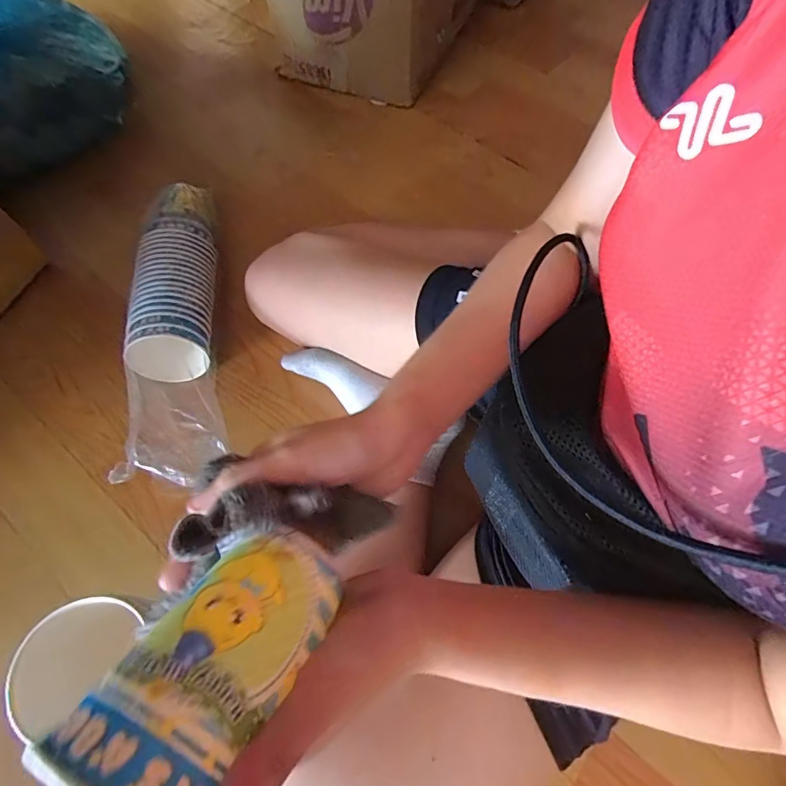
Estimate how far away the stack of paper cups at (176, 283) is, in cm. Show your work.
Endpoints: (178, 182), (165, 382)
Real size ≈ 25.6 cm
Size in pixels = √((178 − 165)² + (382 − 182)²) = 200 px
Focal length ≈ 460 px
Depth = focal length × real size / size in pixels = 460 × 25.6 / 200 = 58.9 cm
